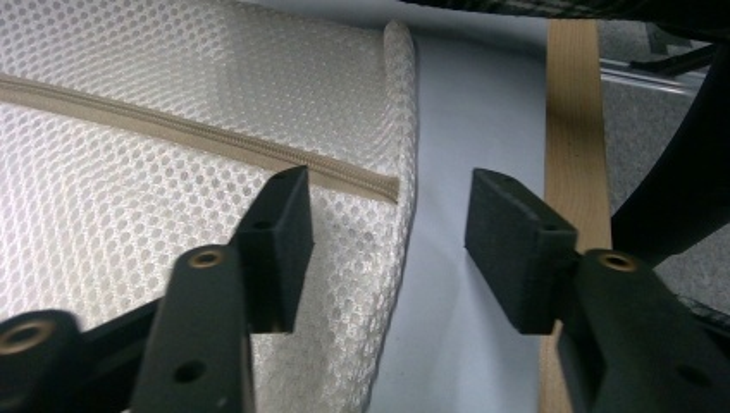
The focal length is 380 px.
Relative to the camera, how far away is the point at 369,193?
0.379 ft

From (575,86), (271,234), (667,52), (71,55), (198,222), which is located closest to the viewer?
(271,234)

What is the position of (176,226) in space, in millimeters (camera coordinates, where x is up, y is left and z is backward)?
(-6, 54, -106)

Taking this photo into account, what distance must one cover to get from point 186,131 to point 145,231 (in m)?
0.037

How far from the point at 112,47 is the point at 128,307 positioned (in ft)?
0.351

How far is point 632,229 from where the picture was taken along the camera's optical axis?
0.293m

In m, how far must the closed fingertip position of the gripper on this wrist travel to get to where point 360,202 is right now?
0.012

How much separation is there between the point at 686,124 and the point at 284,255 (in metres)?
0.263

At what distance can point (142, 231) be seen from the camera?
108 mm

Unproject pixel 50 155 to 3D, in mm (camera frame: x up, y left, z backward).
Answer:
(16, 101, -119)

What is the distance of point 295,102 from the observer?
13.5 centimetres

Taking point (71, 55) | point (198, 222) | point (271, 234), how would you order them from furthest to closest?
point (71, 55)
point (198, 222)
point (271, 234)

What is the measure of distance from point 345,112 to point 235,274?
0.272 feet

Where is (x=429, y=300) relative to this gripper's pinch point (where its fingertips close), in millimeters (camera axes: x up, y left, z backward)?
(-26, -9, 2)

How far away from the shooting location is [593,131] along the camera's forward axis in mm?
163

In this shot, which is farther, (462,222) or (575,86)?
(575,86)

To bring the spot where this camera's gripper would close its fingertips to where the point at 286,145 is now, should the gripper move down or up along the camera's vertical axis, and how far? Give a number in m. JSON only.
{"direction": "up", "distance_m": 0.022}

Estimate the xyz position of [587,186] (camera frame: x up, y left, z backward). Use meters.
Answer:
(0.008, -0.091, -0.151)

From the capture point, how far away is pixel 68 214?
0.362ft

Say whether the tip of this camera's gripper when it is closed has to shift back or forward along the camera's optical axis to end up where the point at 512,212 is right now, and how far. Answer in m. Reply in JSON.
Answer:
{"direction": "back", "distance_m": 0.028}

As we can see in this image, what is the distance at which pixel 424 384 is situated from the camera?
0.099m

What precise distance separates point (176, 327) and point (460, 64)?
0.142 metres

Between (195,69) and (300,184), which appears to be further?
(195,69)

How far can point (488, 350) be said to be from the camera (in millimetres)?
105

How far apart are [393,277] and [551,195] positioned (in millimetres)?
81

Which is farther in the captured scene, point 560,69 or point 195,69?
point 560,69

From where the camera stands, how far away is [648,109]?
3.038ft
